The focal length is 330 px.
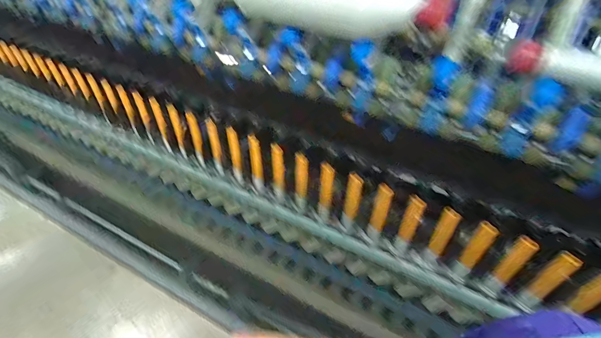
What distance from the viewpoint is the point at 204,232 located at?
1192mm

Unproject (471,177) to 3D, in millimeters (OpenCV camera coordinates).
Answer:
(331, 17, 630)

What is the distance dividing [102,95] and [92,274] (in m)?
0.924

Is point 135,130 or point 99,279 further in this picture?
point 99,279

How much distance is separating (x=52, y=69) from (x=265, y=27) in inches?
34.21

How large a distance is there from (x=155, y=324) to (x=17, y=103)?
1081 millimetres

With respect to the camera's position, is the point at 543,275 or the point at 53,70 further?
the point at 53,70

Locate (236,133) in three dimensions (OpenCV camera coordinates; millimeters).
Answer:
(-167, -92, 855)

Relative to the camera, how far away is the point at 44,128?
134.5cm

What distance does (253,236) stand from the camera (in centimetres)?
102.0

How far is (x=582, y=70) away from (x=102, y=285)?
178.5 cm

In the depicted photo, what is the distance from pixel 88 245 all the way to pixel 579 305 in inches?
73.11

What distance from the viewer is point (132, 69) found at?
0.930 meters

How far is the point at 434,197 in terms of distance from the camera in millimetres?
659

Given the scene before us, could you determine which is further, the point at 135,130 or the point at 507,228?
the point at 135,130

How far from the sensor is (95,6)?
88.5cm

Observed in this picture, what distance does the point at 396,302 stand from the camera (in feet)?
2.806

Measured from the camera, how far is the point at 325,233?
840mm

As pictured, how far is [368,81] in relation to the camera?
634 mm

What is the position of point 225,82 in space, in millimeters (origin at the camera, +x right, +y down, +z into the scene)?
(-189, -219, 825)

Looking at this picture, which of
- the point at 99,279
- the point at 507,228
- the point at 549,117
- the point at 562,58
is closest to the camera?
the point at 562,58

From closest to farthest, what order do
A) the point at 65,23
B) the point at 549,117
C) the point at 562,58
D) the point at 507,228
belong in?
the point at 562,58 < the point at 549,117 < the point at 507,228 < the point at 65,23

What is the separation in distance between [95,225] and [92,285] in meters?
0.287
